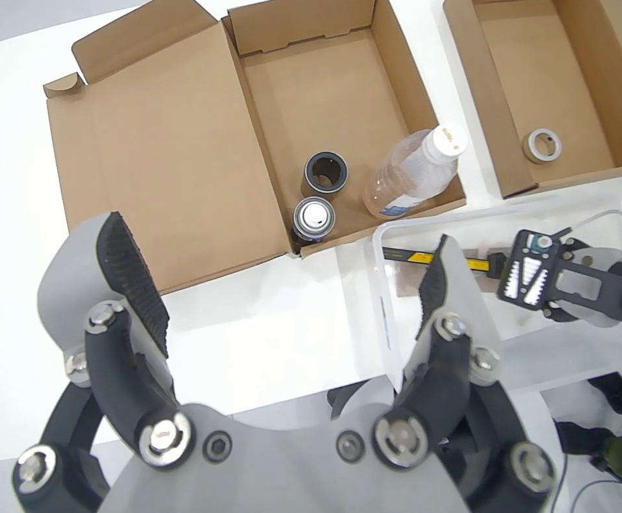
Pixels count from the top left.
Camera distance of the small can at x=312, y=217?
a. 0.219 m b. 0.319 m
b

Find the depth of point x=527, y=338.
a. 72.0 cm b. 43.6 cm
b

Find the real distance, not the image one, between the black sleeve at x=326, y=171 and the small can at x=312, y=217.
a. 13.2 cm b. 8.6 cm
b

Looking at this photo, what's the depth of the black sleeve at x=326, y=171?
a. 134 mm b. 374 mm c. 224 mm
b

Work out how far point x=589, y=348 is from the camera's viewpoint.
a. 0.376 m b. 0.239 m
a

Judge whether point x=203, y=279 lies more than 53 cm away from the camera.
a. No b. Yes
a

